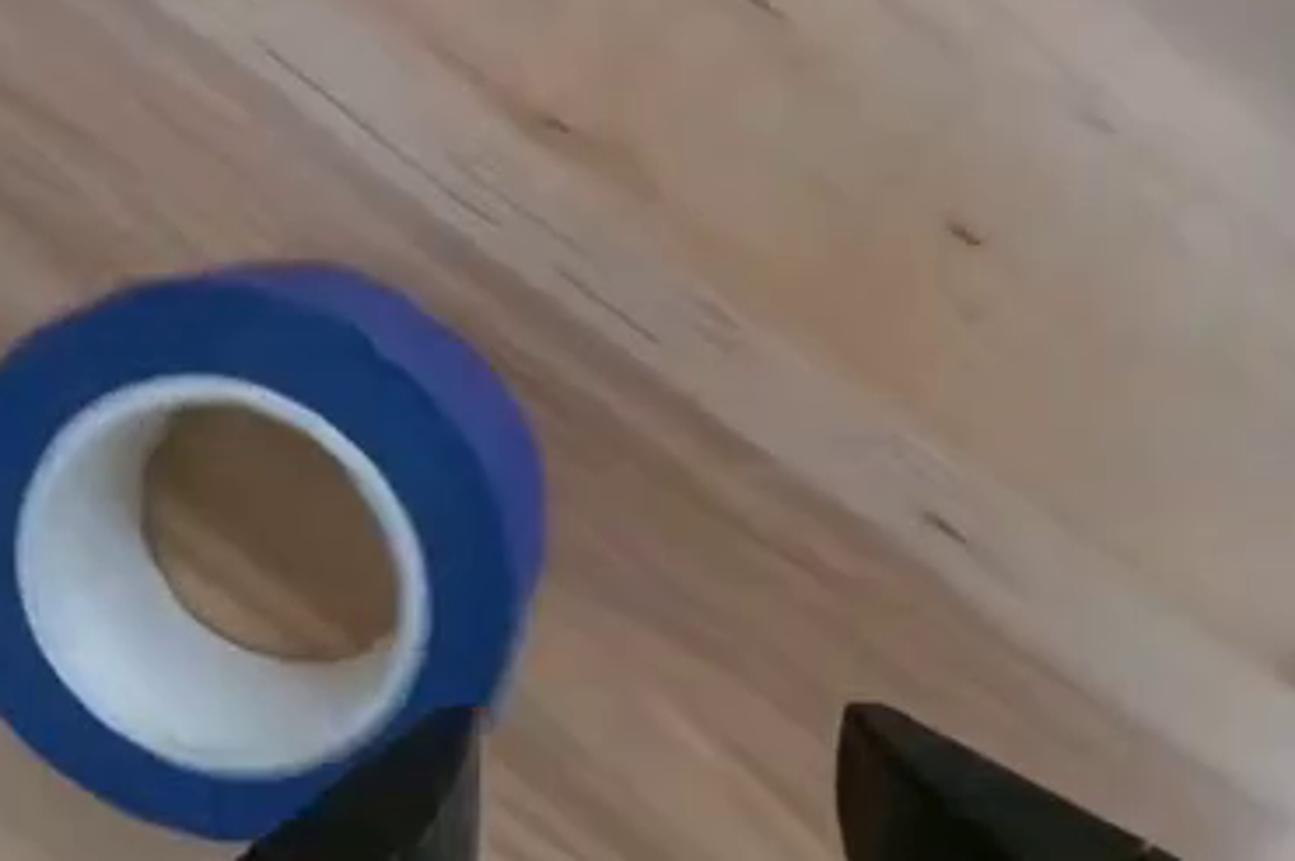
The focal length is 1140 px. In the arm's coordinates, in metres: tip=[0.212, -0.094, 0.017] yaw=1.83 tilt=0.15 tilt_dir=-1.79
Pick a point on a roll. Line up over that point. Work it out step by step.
Roll: at (239, 547)
Spot straight below the gripper: (685, 637)
Gap right in the image ≈ -0.054 m
Gap up in the image ≈ 0.010 m
Image right, in the arm's axes = (cos(yaw), sin(yaw)) = (cos(1.83), sin(1.83)) = (-0.256, 0.967)
Image up, in the arm's axes = (-sin(yaw), cos(yaw)) = (-0.967, -0.256)
Move = gap right * image right + gap up * image up = -0.054 * (-0.256, 0.967) + 0.010 * (-0.967, -0.256) = (0.004, -0.055) m
Target = tip + move = (0.212, -0.094) + (0.004, -0.055) = (0.216, -0.149) m
Length of the move = sqrt(0.004^2 + (-0.055)^2) = 0.055 m
Lined up before the move (within 0.02 m)? 0.055 >= 0.02, so no
